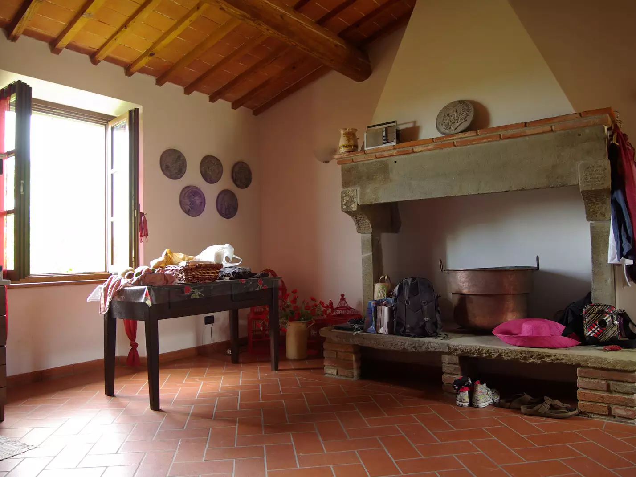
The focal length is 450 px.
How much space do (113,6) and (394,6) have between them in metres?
2.56

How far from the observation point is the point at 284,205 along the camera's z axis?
564 centimetres

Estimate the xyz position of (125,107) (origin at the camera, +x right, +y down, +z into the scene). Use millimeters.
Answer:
(-1971, -1347, 4572)

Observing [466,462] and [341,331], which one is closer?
[466,462]

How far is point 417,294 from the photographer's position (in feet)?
11.8

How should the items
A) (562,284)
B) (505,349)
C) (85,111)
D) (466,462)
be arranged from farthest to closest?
1. (85,111)
2. (562,284)
3. (505,349)
4. (466,462)

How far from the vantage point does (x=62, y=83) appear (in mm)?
3973

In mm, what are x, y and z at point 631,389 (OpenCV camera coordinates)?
(1905, 920, 2789)

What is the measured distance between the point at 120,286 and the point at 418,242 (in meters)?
2.79

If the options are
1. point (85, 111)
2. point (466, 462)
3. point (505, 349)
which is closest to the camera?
point (466, 462)

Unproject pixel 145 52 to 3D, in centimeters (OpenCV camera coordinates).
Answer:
(-162, -175, 420)

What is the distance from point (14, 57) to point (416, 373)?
14.6ft

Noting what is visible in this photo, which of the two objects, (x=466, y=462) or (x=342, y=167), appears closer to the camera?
(x=466, y=462)

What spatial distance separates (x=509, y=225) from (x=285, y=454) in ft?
9.26

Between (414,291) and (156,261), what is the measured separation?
81.9 inches

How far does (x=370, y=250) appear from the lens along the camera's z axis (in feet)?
13.6

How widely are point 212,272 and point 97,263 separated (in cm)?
183

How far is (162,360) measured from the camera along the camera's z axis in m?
4.57

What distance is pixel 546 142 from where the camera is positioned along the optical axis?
10.7 feet

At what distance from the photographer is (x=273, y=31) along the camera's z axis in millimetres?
3905

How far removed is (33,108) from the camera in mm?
4124

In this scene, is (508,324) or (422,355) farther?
(422,355)

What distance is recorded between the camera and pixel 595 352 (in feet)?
9.64
